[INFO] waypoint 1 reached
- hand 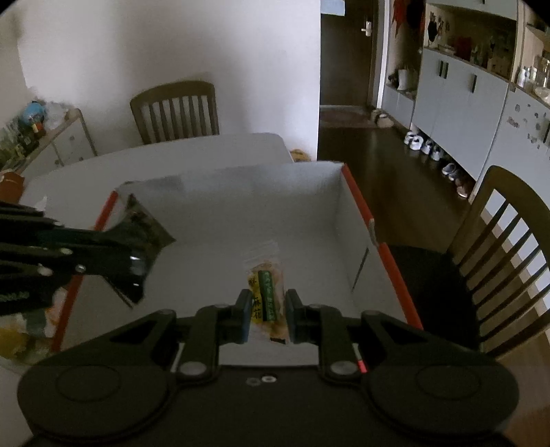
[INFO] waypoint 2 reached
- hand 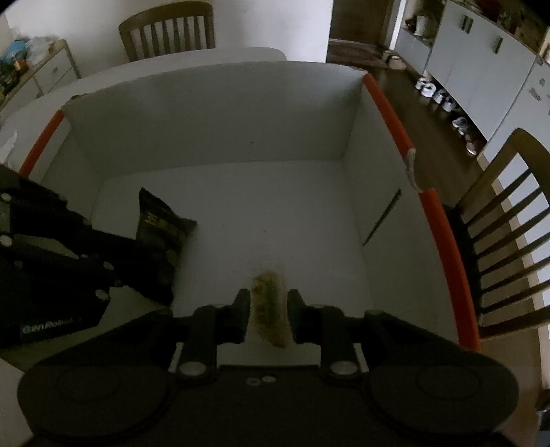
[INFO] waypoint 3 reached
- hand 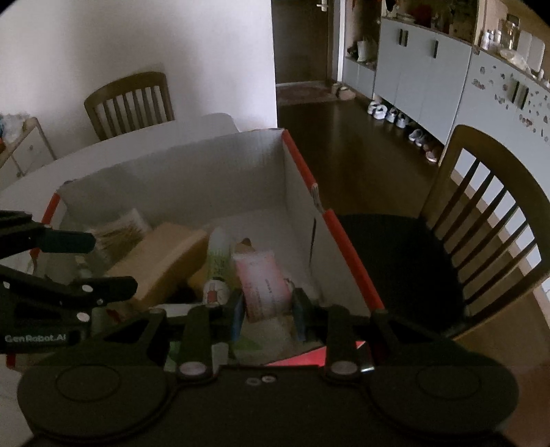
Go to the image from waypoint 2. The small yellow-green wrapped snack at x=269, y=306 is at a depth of 7 in.
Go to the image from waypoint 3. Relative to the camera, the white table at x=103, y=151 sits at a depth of 19 in.
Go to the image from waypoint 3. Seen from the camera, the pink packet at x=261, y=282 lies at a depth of 6 in.
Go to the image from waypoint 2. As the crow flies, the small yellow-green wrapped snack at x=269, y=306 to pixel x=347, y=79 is 7 in.
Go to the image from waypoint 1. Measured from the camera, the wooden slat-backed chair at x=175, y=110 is 44 in away.
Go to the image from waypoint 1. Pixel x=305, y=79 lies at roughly 43 in from the camera.
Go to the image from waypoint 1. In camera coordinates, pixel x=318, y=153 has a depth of 79 in.
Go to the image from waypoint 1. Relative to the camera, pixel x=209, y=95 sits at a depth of 40 in.
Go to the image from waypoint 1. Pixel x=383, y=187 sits 66 in from the camera.
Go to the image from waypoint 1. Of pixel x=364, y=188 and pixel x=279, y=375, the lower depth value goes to pixel x=279, y=375.
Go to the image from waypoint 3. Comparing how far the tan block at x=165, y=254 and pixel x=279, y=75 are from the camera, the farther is pixel x=279, y=75.
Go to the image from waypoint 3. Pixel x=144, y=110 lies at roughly 41 in from the camera.
